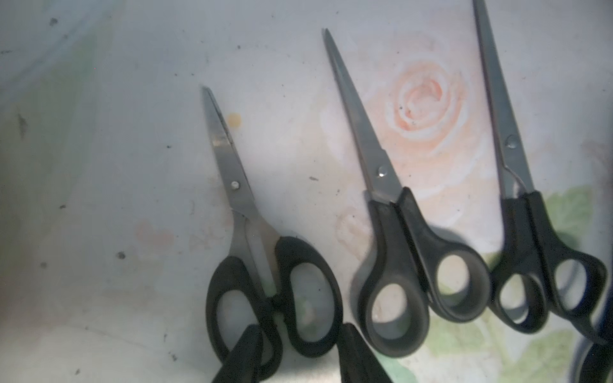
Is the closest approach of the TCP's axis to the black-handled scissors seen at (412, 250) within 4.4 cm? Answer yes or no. No.
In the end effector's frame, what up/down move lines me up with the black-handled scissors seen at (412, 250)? Up: 2.7 cm.
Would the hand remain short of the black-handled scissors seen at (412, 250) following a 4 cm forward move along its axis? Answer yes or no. No.
